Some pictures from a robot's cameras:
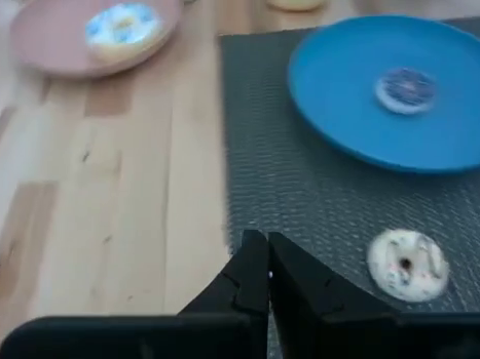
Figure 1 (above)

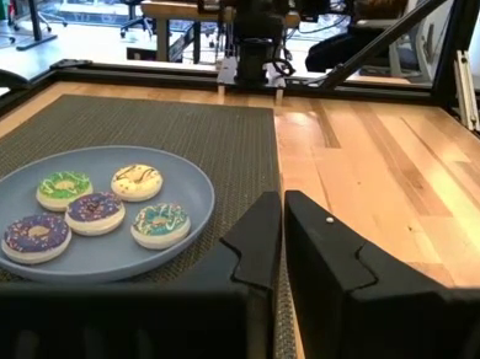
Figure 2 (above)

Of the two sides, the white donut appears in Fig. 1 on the right.
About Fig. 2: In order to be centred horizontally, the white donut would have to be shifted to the right.
